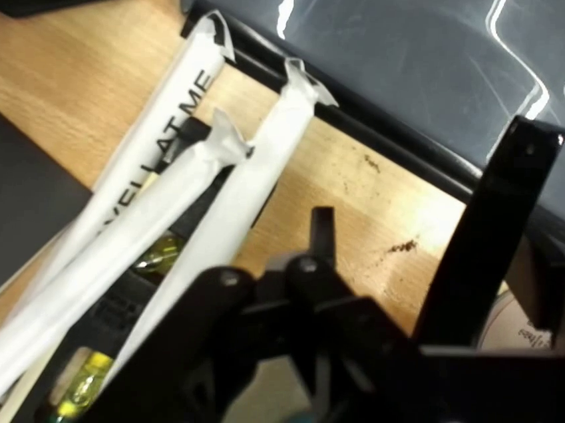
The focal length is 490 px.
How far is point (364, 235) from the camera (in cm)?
21.4
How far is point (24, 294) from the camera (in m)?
0.18
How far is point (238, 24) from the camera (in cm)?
19.0
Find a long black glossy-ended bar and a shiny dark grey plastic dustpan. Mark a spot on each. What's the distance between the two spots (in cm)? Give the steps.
Long black glossy-ended bar: pixel (486, 237), depth ~ 13.5 cm
Shiny dark grey plastic dustpan: pixel (386, 38), depth ~ 20.2 cm
Gap in the image plane ~ 7.8 cm
Depth gap = 20.2 - 13.5 = 6.7 cm
Total distance = sqrt(gap in the image plane**2 + depth gap**2) = sqrt(7.8**2 + 6.7**2) = 10.3 cm
